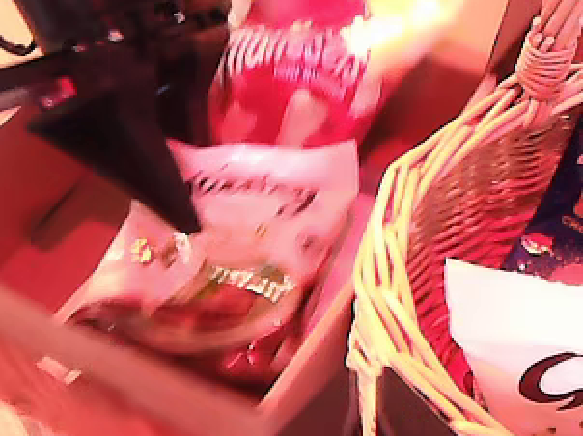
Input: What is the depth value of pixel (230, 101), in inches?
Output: approximately 15.0 inches
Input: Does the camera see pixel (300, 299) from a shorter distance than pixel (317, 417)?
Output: no
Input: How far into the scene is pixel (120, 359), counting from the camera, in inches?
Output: approximately 13.7 inches
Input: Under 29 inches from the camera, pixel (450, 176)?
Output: yes
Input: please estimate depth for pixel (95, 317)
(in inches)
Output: approximately 15.3 inches
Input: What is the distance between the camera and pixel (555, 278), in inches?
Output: approximately 12.9 inches
